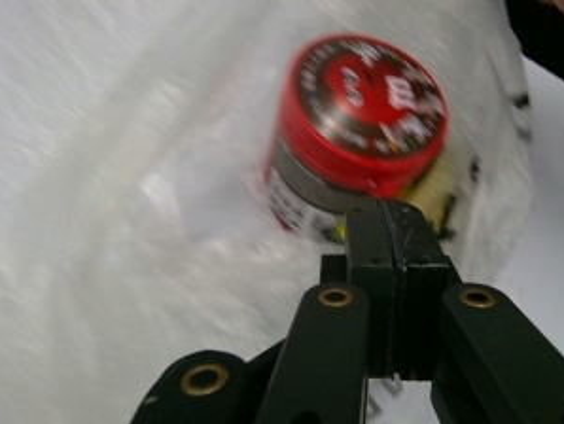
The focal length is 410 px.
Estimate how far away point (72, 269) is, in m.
0.170
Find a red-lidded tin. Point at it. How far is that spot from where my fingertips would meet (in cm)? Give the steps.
Where the fingertips would meet: pixel (375, 234), depth ≈ 11.2 cm
Red-lidded tin: pixel (362, 122), depth ≈ 14.4 cm
Forward = object depth - fingertip depth = 14.4 - 11.2 = 3.2 cm
Right of the fingertips ≈ -0.2 cm
Down from the fingertips ≈ -3.9 cm
Straight-line distance = sqrt(forward^2 + right^2 + down^2) = sqrt(3.2^2 + (-0.2)^2 + (-3.9)^2) = 5.0 cm
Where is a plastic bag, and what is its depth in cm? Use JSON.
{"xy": [122, 264], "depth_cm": 17.5}
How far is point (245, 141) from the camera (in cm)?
21.5
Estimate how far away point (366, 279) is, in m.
0.082
